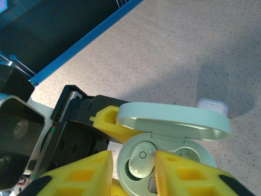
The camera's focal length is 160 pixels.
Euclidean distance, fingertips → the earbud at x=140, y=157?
5 mm
